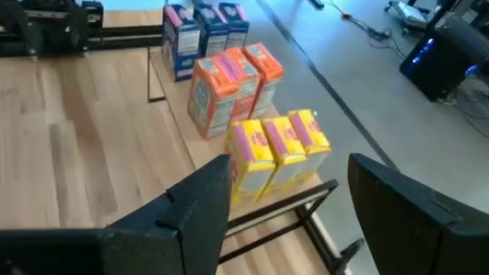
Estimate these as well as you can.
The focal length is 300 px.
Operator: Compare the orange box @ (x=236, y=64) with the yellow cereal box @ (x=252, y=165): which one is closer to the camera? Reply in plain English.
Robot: The yellow cereal box is nearer the lens.
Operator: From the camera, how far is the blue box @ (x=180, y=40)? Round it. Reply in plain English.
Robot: Roughly 51 centimetres from the viewpoint.
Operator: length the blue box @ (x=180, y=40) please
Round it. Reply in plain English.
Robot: It's about 13 centimetres long.
